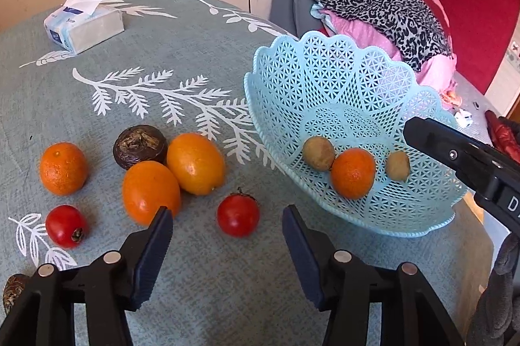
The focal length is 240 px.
[request] How wide is the orange at (196,161) where the fingers would close on it? I need it in mm.
[reply] 32 millimetres
[request] Between the light blue lattice basket and the red tomato at (66,226), what's closest to the camera?
[reply] the red tomato
[request] How far is the dark brown fruit at (142,142) from where the picture was taken? I need it in mm.
[reply] 162 millimetres
